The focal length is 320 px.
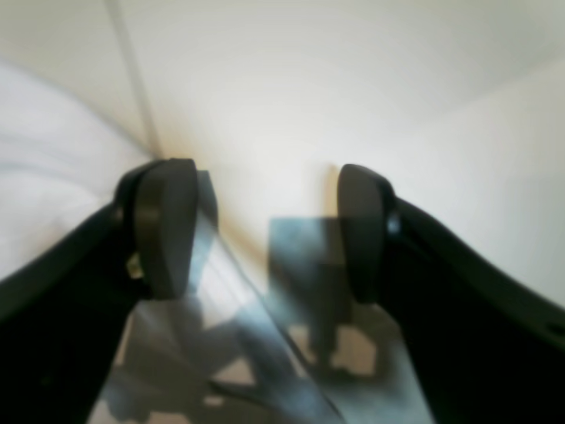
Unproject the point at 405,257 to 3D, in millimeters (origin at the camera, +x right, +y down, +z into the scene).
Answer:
(29, 11, 79)

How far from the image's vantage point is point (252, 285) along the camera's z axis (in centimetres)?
12.4

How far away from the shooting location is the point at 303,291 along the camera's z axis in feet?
0.408

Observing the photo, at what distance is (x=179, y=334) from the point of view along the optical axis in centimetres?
12.5

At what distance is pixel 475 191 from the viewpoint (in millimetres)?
124

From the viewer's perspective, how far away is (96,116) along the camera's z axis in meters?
0.123

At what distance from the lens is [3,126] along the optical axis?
0.122m

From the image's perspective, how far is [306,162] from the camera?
0.124 metres

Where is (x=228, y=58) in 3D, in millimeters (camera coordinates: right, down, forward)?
(-21, -59, 123)

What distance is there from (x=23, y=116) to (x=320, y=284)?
135mm

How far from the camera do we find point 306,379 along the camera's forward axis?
125mm

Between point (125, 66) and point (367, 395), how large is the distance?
158 millimetres

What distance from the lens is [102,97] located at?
12.3 cm

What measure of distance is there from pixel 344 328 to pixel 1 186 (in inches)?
5.83

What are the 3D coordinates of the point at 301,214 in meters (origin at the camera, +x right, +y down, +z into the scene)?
(0.007, 0.001, 0.124)

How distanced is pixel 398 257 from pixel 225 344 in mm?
78

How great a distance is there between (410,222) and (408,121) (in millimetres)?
59
